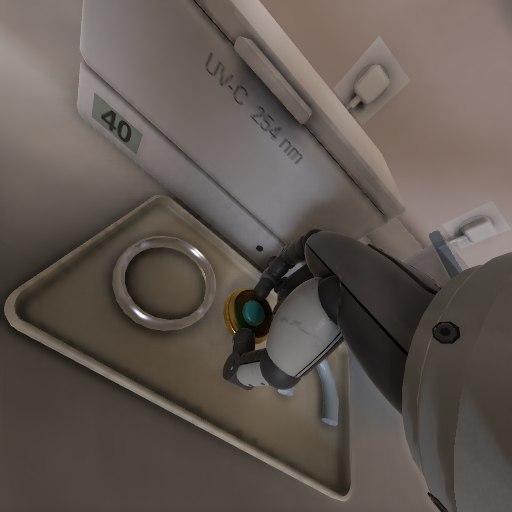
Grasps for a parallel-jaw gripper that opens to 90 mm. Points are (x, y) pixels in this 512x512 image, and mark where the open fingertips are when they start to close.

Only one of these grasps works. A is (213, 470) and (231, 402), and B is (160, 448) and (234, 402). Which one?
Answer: A

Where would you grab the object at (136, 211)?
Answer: [[197, 459], [220, 399]]

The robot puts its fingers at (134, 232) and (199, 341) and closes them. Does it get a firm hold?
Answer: Yes

